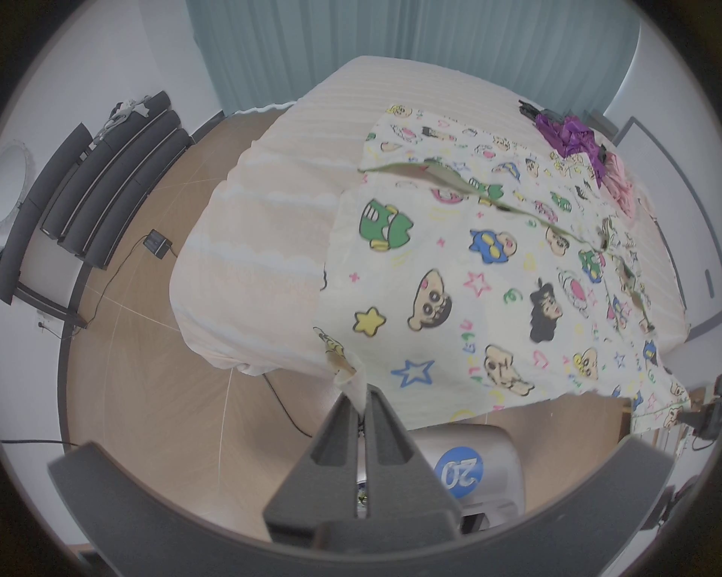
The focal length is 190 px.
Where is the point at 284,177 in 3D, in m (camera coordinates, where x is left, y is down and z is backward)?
(0.090, -0.132, -0.205)

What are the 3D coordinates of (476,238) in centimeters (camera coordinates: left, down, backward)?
(-11.2, -4.8, -16.8)

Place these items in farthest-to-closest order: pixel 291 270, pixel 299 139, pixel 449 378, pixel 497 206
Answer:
pixel 299 139 → pixel 497 206 → pixel 291 270 → pixel 449 378

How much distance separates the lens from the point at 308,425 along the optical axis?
1.497 feet

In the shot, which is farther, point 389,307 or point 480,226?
point 480,226

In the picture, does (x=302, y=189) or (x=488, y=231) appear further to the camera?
(x=302, y=189)

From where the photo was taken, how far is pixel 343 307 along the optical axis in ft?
0.452

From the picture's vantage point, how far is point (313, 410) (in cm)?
47.6

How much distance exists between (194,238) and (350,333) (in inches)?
8.14

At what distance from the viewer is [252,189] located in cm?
19.8

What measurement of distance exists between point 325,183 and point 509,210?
216 millimetres

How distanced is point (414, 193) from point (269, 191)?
0.159 metres

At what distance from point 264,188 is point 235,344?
0.175 m

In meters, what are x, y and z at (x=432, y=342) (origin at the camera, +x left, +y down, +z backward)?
(-0.053, 0.040, -0.136)

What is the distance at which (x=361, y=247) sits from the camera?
0.524 ft

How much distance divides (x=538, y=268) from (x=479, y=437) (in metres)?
0.313

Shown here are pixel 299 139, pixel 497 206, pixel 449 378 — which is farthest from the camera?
pixel 299 139

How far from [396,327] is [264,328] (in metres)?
0.104

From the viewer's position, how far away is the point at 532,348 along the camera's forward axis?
0.132m

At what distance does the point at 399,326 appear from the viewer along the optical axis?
136mm

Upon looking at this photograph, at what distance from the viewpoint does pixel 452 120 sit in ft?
0.934

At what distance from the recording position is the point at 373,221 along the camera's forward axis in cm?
16.6
